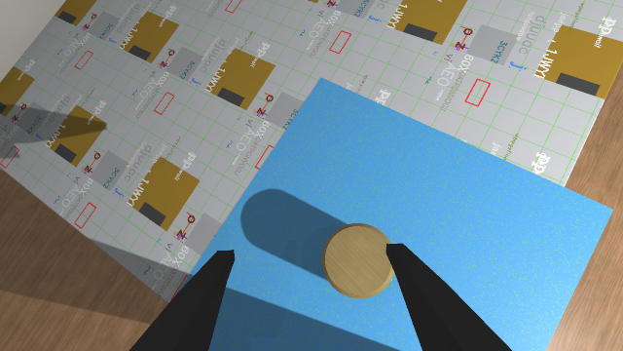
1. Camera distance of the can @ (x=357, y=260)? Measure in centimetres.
The can @ (x=357, y=260) sits about 34.6 cm away.
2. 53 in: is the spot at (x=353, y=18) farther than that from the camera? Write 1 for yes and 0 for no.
0
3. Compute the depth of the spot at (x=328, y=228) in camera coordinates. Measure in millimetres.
I'd estimate 473 mm.
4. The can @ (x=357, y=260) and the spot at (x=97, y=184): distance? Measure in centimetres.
Roughly 46.6 cm.
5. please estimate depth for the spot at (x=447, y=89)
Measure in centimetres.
49.7 cm or so.
